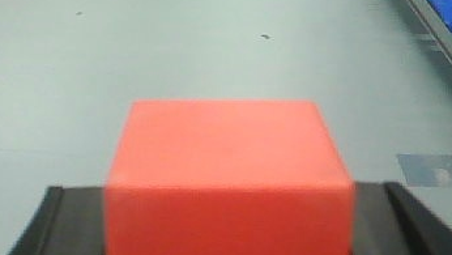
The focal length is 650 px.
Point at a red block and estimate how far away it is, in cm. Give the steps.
Position in the image: (229, 192)
Edges: (107, 244), (349, 244)
Span in pixels = 349 − 107 = 242 px
Actual span ≈ 3.1 cm
Depth = focal length × actual span / span in pixels = 650 × 3.1 / 242 = 8.3 cm
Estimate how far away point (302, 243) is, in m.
0.085
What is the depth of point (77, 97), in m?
1.944
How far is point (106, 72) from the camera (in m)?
2.070
